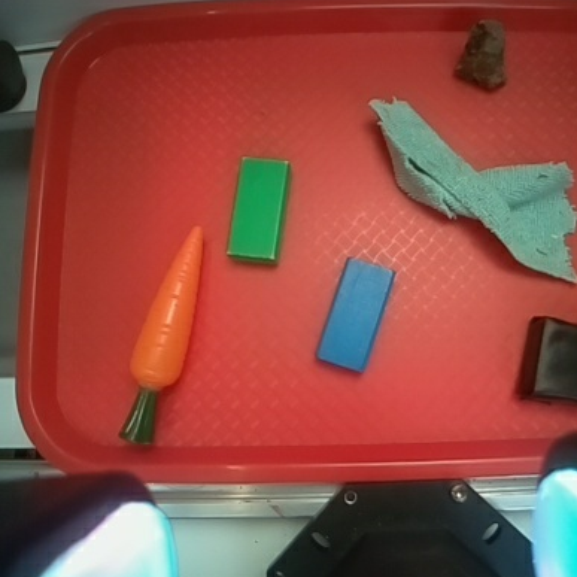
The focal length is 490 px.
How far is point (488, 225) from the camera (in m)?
0.283
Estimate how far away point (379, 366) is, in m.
0.295
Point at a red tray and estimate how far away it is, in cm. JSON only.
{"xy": [351, 452], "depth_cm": 28.3}
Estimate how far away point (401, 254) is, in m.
0.304
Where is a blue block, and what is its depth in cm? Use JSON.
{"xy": [357, 313], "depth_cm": 28.3}
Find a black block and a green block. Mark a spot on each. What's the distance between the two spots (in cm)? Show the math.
Black block: pixel (568, 361), depth ≈ 27.4 cm
Green block: pixel (260, 209), depth ≈ 29.1 cm
Difference in the image plane ≈ 19.7 cm
Depth difference = 29.1 - 27.4 = 1.7 cm
Distance = sqrt(difference in the image plane^2 + depth difference^2) = sqrt(19.7^2 + 1.7^2) = 19.8 cm
